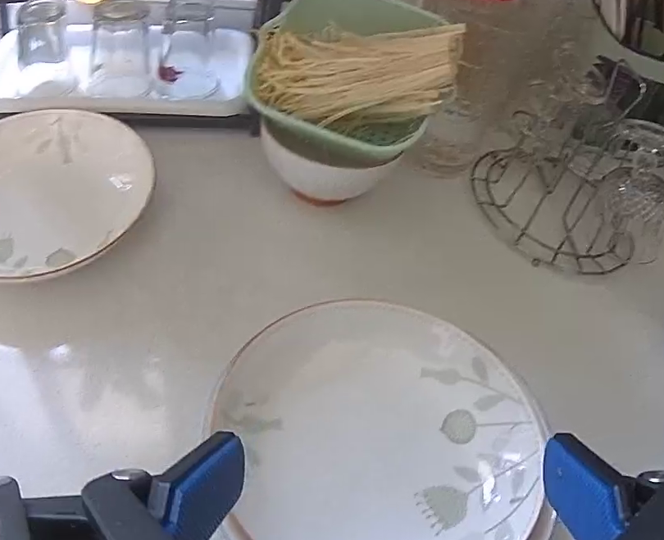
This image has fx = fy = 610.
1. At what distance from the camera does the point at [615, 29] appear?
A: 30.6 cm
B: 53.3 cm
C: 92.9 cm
B
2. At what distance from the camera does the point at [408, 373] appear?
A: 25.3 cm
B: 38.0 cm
B
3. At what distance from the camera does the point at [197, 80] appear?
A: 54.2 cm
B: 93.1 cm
A
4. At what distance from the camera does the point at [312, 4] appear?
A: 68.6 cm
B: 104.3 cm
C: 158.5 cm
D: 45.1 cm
D
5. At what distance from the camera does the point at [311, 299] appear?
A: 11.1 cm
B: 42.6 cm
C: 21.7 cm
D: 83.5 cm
B
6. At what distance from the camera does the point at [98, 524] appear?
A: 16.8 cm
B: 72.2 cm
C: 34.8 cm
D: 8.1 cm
D
